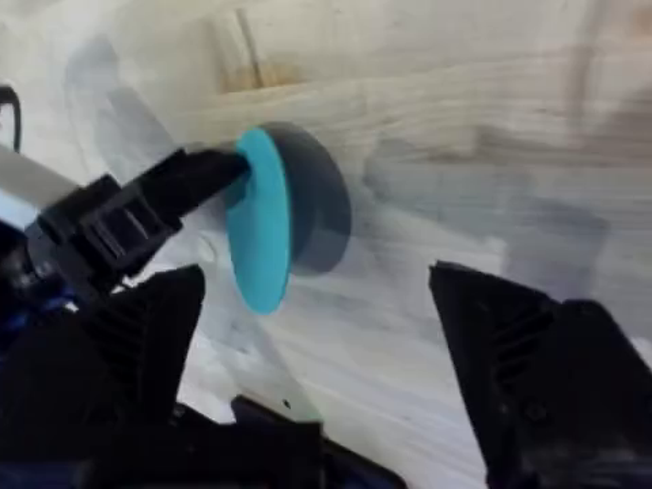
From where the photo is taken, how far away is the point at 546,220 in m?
0.218

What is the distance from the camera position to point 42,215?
29.2cm

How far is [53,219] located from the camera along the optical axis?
29.2 cm

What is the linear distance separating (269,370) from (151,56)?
27.1cm

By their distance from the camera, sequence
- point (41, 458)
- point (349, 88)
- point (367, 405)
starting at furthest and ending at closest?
point (367, 405) > point (349, 88) > point (41, 458)

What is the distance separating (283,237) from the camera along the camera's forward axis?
0.274 m

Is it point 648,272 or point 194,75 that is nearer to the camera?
point 648,272

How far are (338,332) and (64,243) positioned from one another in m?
0.185

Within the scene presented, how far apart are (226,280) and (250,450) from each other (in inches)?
12.93

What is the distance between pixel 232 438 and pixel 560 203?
0.170 meters

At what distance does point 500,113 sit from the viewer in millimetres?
212

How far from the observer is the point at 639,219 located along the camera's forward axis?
0.638ft

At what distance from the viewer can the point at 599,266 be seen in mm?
212

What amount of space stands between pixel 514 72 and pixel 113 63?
32.4cm

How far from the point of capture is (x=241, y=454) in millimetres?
99

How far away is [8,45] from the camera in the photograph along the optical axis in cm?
51.1

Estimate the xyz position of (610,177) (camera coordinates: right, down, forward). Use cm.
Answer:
(11.0, -2.6, 19.5)

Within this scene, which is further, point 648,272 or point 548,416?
point 648,272

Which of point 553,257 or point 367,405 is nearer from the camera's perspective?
point 553,257

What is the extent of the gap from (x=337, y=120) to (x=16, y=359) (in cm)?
19.2

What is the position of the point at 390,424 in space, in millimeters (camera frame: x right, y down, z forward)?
(45, 127, 354)

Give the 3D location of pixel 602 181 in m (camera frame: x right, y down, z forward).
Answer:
(0.109, -0.025, 0.198)

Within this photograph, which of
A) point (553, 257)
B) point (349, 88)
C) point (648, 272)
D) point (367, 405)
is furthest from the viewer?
point (367, 405)
